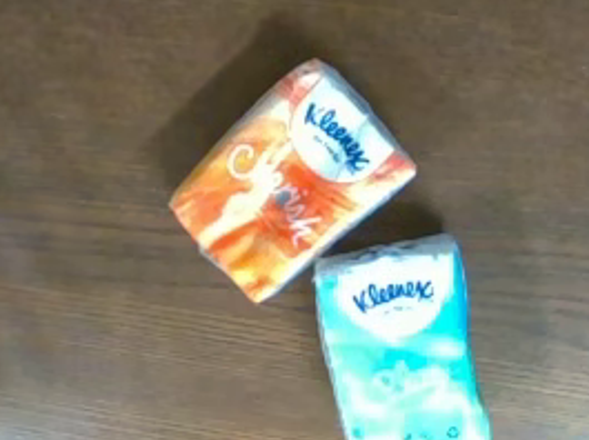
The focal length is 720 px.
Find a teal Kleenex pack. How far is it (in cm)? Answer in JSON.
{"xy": [396, 347], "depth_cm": 25.4}
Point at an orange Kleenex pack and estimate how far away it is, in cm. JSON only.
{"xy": [296, 178], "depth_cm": 25.2}
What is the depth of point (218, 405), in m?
0.297
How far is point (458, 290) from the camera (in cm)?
25.1
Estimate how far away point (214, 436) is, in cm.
30.0
